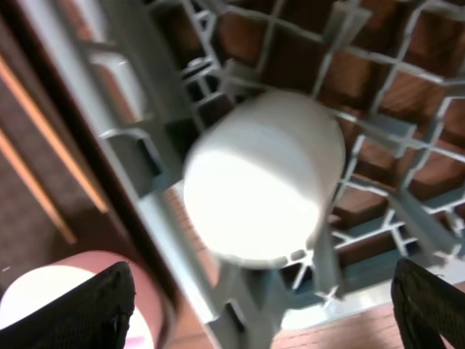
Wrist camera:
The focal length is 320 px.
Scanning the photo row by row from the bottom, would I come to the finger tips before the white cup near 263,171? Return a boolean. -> true
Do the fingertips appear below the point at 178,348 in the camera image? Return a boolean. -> false
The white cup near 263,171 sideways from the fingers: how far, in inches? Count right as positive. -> 0.1
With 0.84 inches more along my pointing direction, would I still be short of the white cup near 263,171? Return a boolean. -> true
